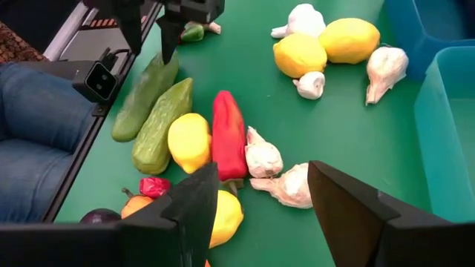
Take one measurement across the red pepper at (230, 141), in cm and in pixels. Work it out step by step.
Physical size ≈ 3.6 cm
Opposite edges: (212, 143), (245, 141)
Size in the image = √((245 − 212)² + (143 − 141)²) = 33 px
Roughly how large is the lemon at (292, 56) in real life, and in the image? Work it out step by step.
Physical size ≈ 5.8 cm
Opposite edges: (275, 61), (323, 48)
Size in the image = √((323 − 275)² + (61 − 48)²) = 50 px
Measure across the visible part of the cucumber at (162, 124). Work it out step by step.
Physical size ≈ 12.0 cm
Opposite edges: (143, 172), (181, 81)
Size in the image = √((181 − 143)² + (172 − 81)²) = 99 px
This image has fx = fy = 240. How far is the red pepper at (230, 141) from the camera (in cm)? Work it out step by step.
Depth = focal length × physical size ÷ size in the image = 240 × 3.6 ÷ 33 = 26.2 cm
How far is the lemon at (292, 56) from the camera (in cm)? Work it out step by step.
Depth = focal length × physical size ÷ size in the image = 240 × 5.8 ÷ 50 = 27.8 cm
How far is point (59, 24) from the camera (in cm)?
221.3
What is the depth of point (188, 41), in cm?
39.9
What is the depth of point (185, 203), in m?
0.068
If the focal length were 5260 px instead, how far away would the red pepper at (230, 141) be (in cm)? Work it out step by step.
Depth = focal length × physical size ÷ size in the image = 5260 × 3.6 ÷ 33 = 573.8 cm
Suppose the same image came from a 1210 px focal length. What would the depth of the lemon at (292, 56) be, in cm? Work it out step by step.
Depth = focal length × physical size ÷ size in the image = 1210 × 5.8 ÷ 50 = 140.4 cm
